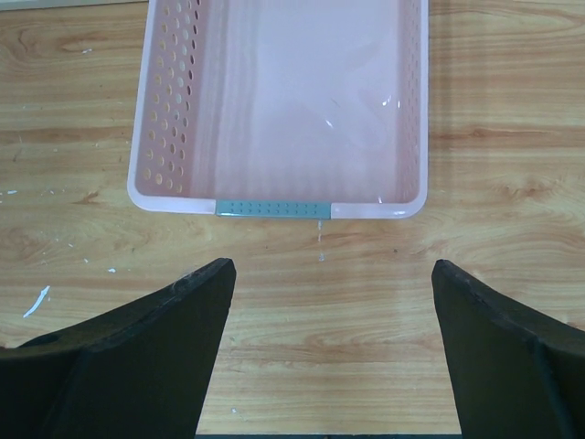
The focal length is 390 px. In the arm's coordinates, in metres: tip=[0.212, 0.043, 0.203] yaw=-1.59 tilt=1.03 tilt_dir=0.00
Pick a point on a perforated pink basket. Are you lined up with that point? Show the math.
Perforated pink basket: pixel (276, 208)
Going straight down, the gripper lands at: (348, 277)
Error right in the picture ~ -0.047 m
Error up in the picture ~ 0.044 m
Picture right, in the arm's axes = (cos(yaw), sin(yaw)) = (cos(-1.59), sin(-1.59)) = (-0.019, -1.000)
Picture up, in the arm's axes = (-sin(yaw), cos(yaw)) = (1.000, -0.019)
Move = error right * picture right + error up * picture up = -0.047 * (-0.019, -1.000) + 0.044 * (1.000, -0.019) = (0.045, 0.046) m
New position = tip + move = (0.212, 0.043) + (0.045, 0.046) = (0.257, 0.089) m
Length of the move = sqrt(0.045**2 + 0.046**2) = 0.064 m
Lined up (within 0.02 m)? 0.064 >= 0.02, so no
